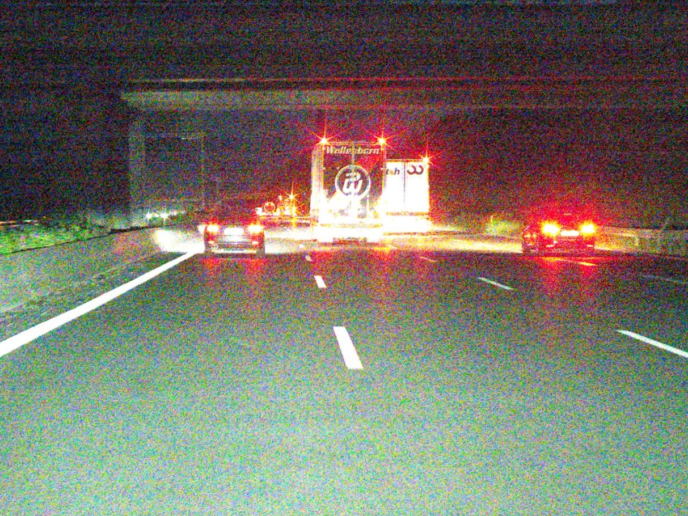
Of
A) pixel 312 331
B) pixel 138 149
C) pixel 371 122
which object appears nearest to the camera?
pixel 312 331

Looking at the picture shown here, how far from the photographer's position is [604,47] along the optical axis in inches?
1998

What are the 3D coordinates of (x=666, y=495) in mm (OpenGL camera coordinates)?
(1736, -1274, -10566)

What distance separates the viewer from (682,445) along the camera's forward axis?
12.8 metres

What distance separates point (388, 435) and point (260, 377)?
4431 millimetres

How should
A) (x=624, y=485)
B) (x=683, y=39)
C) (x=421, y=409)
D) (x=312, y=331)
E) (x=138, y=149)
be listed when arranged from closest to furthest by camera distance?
(x=624, y=485)
(x=421, y=409)
(x=312, y=331)
(x=683, y=39)
(x=138, y=149)

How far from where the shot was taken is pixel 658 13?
157 feet

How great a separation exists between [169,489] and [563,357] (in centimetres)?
966

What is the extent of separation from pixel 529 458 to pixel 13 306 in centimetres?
1645

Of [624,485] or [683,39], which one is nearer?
[624,485]

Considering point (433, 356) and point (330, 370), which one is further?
point (433, 356)

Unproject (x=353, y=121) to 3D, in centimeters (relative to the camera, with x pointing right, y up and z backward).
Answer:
(36, 509, -7275)

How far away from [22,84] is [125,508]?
48769 mm

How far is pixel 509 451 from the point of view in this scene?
1241 centimetres

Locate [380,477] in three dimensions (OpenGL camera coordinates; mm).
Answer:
(208, -1247, -11155)

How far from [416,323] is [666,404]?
10.0 metres

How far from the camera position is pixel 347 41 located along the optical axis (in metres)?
47.7

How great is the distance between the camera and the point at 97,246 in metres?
40.1

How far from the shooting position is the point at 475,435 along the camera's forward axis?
1325 cm

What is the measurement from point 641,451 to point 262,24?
1417 inches

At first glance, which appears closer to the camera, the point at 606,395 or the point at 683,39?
the point at 606,395

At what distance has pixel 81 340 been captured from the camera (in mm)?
21980

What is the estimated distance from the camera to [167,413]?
1453 centimetres
